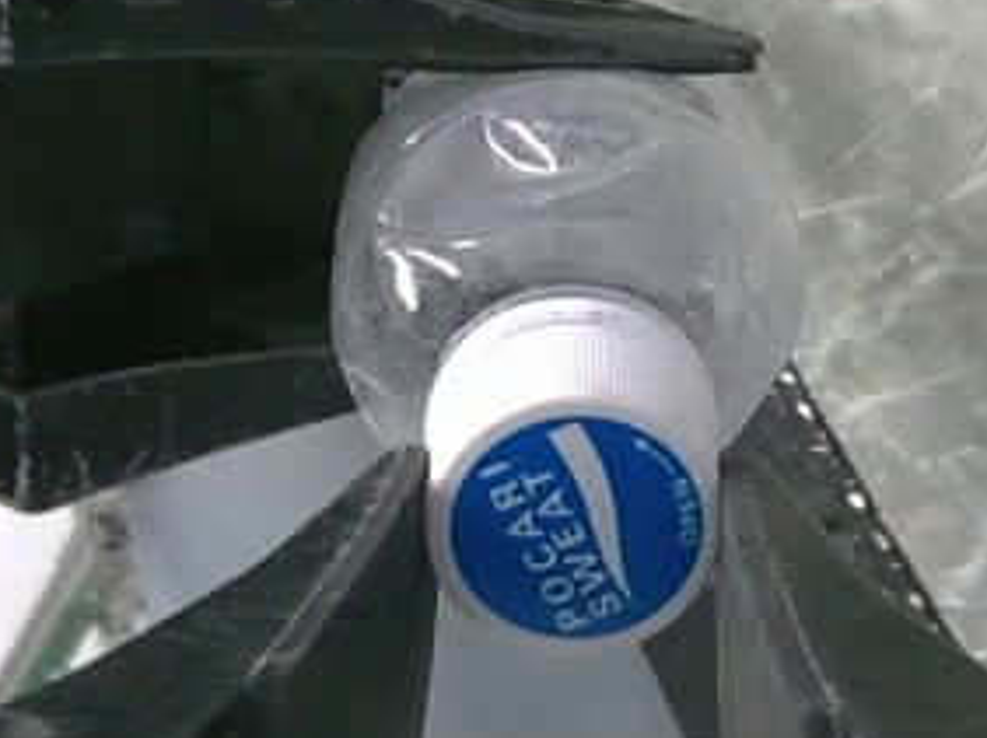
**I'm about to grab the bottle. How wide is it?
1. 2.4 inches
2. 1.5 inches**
1.

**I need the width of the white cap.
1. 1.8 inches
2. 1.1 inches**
2.

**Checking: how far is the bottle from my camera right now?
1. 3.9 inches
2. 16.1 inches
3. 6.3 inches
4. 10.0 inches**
3.

